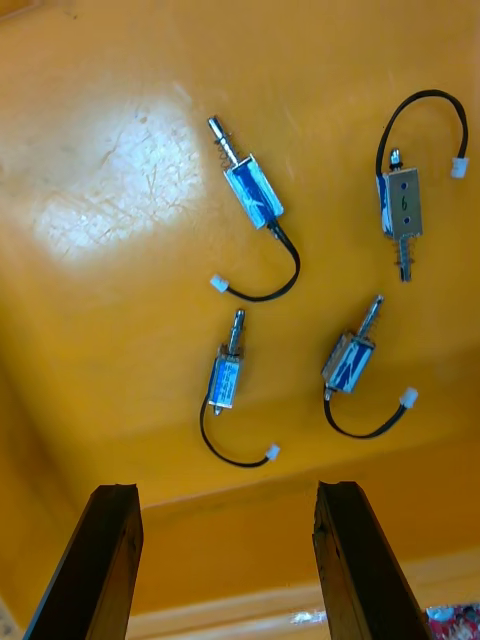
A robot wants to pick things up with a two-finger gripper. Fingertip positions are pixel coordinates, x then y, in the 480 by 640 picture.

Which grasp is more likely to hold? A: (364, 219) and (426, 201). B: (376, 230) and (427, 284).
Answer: A

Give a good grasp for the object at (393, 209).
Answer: [[354, 218], [433, 201]]

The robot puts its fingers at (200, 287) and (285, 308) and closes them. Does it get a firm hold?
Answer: No

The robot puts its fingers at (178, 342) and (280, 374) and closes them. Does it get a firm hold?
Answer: Yes

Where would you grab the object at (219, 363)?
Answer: [[196, 346], [264, 363]]

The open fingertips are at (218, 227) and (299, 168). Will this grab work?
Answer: Yes

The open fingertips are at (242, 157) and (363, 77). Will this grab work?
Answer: No

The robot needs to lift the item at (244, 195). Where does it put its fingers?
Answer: [[226, 223], [297, 183]]

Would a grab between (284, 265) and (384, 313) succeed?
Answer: No

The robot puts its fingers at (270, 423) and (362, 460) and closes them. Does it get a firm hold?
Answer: No

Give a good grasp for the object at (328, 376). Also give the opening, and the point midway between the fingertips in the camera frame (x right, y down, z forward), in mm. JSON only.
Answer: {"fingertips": [[297, 337], [425, 406]], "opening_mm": 81, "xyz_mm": [70, 33, 206]}

